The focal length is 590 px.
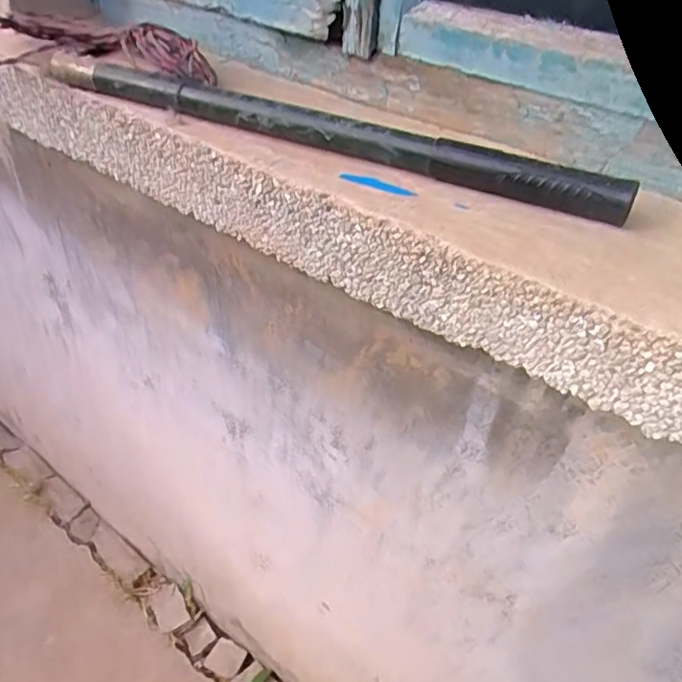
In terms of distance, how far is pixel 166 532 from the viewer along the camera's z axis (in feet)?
3.76

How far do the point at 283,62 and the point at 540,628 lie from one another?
61.0 centimetres

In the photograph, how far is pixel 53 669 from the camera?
3.630 feet

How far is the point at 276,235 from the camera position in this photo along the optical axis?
46.9cm

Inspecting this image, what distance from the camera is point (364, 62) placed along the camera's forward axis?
526 mm

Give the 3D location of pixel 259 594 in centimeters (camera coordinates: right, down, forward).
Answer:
(-13.7, 42.4, 97.9)

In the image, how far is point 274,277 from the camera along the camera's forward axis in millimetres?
573

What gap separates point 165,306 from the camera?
75.3 cm

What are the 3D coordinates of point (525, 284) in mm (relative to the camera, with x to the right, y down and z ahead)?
(111, -34, 351)

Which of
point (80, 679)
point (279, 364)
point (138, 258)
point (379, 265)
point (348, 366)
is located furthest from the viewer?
point (80, 679)

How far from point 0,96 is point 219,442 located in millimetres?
487

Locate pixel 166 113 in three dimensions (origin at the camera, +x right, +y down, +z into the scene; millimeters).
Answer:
(-148, -193, 497)

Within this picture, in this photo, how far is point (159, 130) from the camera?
0.50m

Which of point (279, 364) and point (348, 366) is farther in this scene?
point (279, 364)

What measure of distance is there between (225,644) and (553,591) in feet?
2.75

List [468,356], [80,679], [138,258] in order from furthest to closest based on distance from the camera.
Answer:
[80,679] → [138,258] → [468,356]

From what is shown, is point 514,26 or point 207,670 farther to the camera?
point 207,670

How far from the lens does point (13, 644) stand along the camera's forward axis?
114.5 centimetres

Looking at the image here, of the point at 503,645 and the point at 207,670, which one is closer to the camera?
the point at 503,645

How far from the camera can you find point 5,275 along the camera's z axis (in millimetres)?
1119

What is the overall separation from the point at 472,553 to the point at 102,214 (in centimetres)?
58.4

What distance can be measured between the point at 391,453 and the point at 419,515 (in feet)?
0.25

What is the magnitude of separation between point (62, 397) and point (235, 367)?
2.229 feet
